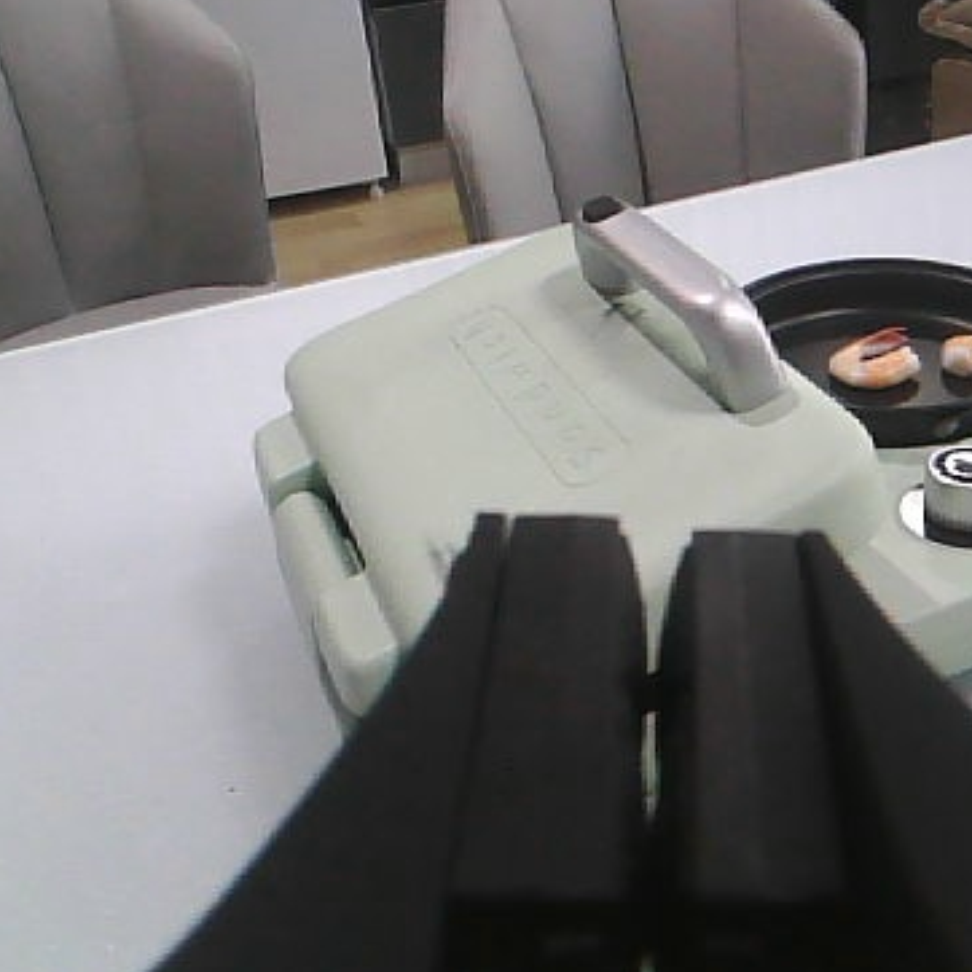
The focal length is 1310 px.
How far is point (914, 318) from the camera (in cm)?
67.0
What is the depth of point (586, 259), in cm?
54.4
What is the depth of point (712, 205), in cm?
101.6
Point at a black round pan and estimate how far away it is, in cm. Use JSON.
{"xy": [828, 304], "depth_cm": 68.1}
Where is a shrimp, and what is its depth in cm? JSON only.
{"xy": [873, 363], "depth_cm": 61.1}
